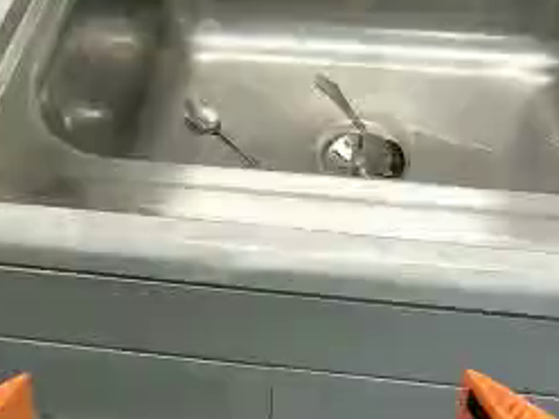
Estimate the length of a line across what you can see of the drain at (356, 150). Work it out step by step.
True span ≈ 9.6 cm
Edge pixels: (320, 148), (404, 153)
Apparent span = sqrt((404 - 320)^2 + (153 - 148)^2) = 84 px
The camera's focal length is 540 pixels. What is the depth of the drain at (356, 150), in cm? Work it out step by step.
Depth = focal length * true span / apparent span = 540 * 9.6 / 84 = 61.7 cm
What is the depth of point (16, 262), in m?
0.351
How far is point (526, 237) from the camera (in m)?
0.318
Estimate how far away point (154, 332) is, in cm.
43.2
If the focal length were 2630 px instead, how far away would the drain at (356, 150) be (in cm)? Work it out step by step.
Depth = focal length * true span / apparent span = 2630 * 9.6 / 84 = 300.6 cm
